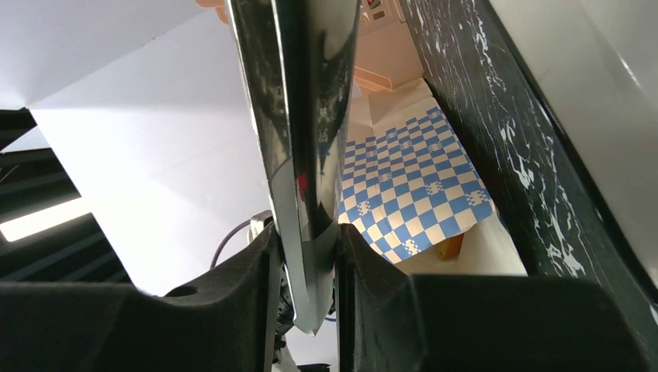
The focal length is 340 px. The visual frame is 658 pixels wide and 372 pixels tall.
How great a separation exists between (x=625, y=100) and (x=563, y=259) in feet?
0.41

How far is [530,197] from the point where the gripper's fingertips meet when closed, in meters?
0.14

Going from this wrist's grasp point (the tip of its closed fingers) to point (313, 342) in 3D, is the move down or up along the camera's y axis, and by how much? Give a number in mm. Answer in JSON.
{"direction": "down", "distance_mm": 408}

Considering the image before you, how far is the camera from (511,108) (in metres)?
0.18

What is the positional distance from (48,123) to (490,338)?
119.4 centimetres

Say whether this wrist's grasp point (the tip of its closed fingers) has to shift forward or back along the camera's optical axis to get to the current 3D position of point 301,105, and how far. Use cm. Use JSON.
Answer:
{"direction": "back", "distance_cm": 8.0}

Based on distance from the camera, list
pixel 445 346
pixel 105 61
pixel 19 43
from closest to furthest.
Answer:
pixel 445 346
pixel 19 43
pixel 105 61

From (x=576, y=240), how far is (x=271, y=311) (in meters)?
0.15

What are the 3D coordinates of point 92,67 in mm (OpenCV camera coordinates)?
(-594, -308, 835)

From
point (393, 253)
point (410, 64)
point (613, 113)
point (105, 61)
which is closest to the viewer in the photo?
point (613, 113)

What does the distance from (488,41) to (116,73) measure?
0.94 metres

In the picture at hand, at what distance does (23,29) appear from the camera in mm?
634

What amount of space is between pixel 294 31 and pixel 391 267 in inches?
2.50

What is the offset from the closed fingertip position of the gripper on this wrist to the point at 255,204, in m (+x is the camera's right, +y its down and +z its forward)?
(-0.189, 0.022, 0.751)

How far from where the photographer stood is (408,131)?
13.42 inches

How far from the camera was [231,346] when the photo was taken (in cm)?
6.1

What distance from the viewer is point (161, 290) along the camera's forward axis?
1.02 m

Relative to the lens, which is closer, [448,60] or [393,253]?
[393,253]

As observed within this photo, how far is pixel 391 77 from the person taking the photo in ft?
1.36

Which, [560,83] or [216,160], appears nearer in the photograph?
[560,83]

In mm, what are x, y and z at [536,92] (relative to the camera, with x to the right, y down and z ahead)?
(68, -32, 109)

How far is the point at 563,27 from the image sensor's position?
0.320ft

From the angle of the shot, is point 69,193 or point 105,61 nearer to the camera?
point 105,61

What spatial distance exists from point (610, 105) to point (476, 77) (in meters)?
0.14

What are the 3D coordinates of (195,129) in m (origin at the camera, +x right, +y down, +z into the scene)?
(-0.345, -0.156, 0.862)

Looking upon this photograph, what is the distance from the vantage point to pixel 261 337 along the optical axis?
0.283ft

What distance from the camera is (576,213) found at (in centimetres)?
14.9
